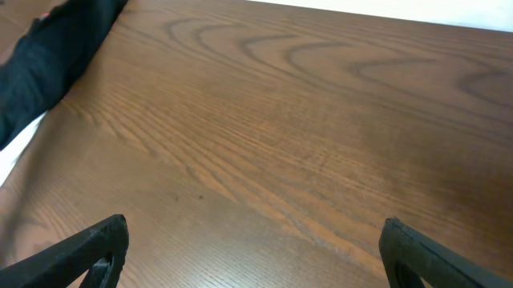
Give me the side offset to the bright white strip @ (486, 14), measured from the fingertips. Approximately 30 centimeters right.
From what the wrist cam shows, up or down to be dead-on the bright white strip @ (486, 14)? Go up to aim at the bright white strip @ (486, 14).
What's the along-axis gap between the gripper tips and the bright white strip @ (486, 14)? 30 centimeters in the pointing direction.
